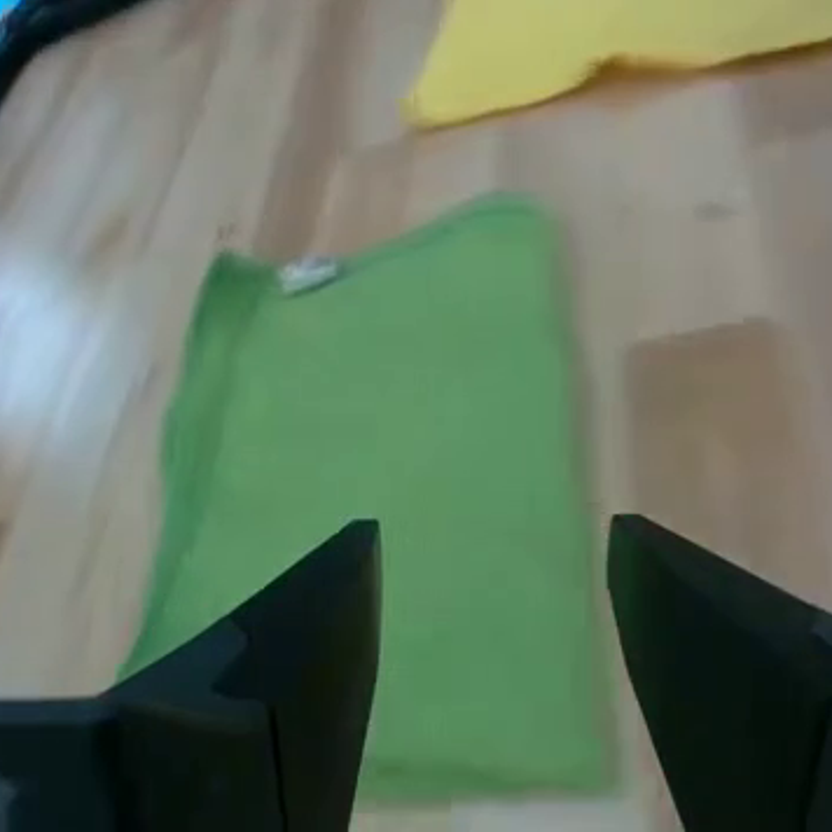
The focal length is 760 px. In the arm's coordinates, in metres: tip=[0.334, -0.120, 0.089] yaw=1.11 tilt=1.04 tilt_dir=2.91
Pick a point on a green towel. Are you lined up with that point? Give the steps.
Green towel: pixel (375, 396)
Spot straight below the gripper: (619, 728)
Error right in the image ≈ -0.069 m
Error up in the image ≈ 0.123 m
Image right, in the arm's axes = (cos(yaw), sin(yaw)) = (cos(1.11), sin(1.11)) = (0.445, 0.896)
Image up, in the arm's axes = (-sin(yaw), cos(yaw)) = (-0.896, 0.445)
Move = error right × image right + error up × image up = -0.069 × (0.445, 0.896) + 0.123 × (-0.896, 0.445) = (-0.141, -0.007) m
Goal = tip + move = (0.334, -0.120) + (-0.141, -0.007) = (0.193, -0.127) m
Length of the move = √((-0.141)² + (-0.007)²) = 0.141 m
Lined up (within 0.02 m)? 0.141 ≥ 0.02, so no
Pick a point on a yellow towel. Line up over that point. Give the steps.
Yellow towel: pixel (524, 40)
Spot straight below the gripper: (619, 728)
Error right in the image ≈ 0.008 m (measured parallel to the ground, though from here the point appears left of the landing spot)
Error up in the image ≈ 0.309 m
Image right, in the arm's axes = (cos(yaw), sin(yaw)) = (cos(1.11), sin(1.11)) = (0.445, 0.896)
Image up, in the arm's axes = (-sin(yaw), cos(yaw)) = (-0.896, 0.445)
Move = error right × image right + error up × image up = 0.008 × (0.445, 0.896) + 0.309 × (-0.896, 0.445) = (-0.273, 0.145) m
Goal = tip + move = (0.334, -0.120) + (-0.273, 0.145) = (0.061, 0.025) m
Length of the move = √((-0.273)² + 0.145²) = 0.309 m
Lined up before the move (within 0.02 m)? 0.309 ≥ 0.02, so no
